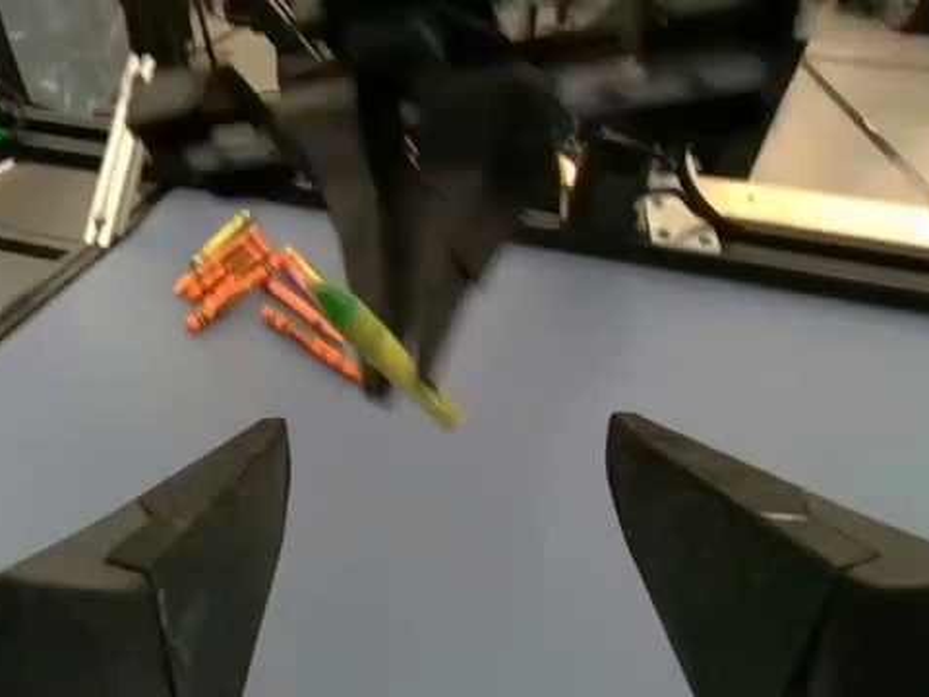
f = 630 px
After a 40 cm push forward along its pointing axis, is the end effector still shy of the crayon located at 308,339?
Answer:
no
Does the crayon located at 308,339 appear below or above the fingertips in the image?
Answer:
above
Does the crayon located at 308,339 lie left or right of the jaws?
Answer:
left
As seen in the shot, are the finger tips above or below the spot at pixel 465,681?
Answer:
above
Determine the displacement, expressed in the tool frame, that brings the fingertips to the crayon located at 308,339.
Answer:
left: 5.8 cm / down: 7.6 cm / forward: 26.5 cm
